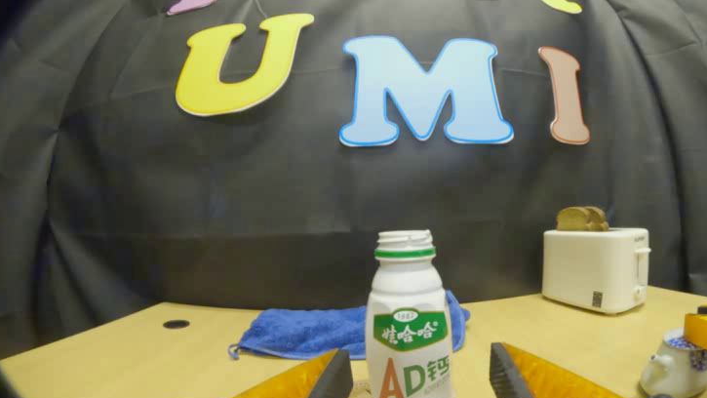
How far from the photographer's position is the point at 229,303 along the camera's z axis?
0.612 metres

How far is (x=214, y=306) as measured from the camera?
0.619 metres

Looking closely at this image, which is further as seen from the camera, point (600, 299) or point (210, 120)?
point (210, 120)

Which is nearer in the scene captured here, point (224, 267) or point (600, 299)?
point (600, 299)

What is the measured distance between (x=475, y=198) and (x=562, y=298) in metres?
0.298

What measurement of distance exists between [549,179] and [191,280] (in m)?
0.851

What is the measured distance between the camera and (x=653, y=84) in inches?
20.42

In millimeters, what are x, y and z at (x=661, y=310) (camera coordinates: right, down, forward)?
(519, 219, 293)

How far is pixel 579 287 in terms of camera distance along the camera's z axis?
1.408ft

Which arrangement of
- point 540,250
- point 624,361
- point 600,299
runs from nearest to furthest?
point 624,361
point 600,299
point 540,250

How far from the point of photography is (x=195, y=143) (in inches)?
24.92

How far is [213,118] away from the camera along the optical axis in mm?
634

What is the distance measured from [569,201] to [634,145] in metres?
0.304

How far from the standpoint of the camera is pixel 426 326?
0.168 metres

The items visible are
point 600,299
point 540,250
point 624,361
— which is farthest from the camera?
point 540,250

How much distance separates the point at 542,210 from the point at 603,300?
27.0cm

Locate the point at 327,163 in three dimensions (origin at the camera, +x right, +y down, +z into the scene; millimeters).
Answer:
(-53, -79, 602)

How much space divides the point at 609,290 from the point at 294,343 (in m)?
0.515

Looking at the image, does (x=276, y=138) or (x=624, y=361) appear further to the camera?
(x=276, y=138)

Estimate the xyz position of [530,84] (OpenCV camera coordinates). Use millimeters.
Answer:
(405, -322, 601)

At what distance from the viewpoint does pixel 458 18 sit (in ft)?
2.064

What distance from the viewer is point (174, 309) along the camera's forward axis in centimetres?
58.6

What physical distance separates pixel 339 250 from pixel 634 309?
58.2 centimetres
